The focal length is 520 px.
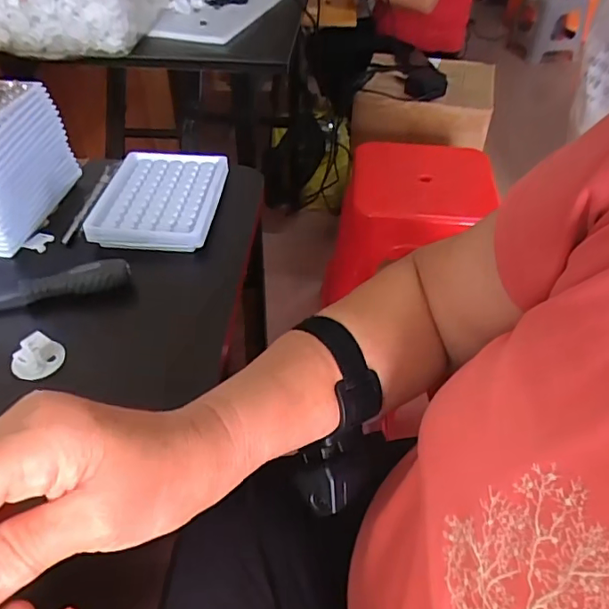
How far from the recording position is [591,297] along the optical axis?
0.213 m

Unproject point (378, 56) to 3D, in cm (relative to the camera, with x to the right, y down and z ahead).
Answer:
(22.7, -75.6, 160.0)

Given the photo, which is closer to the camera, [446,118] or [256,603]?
[256,603]

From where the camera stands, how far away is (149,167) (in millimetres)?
507

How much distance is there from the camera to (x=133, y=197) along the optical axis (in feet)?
1.541

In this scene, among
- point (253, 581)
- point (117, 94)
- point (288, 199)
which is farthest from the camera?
point (288, 199)

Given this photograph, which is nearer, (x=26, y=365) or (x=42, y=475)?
(x=42, y=475)

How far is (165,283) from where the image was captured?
0.441 m

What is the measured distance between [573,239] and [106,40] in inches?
27.11

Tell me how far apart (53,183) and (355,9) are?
2.042 meters

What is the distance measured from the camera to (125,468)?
0.666ft

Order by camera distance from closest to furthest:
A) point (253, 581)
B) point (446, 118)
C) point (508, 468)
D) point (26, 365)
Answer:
point (508, 468), point (26, 365), point (253, 581), point (446, 118)

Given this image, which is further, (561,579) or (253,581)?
(253,581)

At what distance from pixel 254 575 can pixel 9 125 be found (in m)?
0.442

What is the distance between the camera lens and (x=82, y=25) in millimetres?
687

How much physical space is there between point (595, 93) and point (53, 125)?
1379 millimetres

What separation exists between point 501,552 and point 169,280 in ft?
1.056

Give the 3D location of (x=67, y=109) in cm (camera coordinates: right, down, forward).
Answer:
(-48.6, -40.0, 107.3)

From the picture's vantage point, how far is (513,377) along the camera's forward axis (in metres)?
0.234

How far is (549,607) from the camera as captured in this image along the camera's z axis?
0.639 feet

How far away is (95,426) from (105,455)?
0.012 meters

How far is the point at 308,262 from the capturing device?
1696 mm

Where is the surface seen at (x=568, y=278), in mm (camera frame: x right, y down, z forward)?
(123, -12, 244)
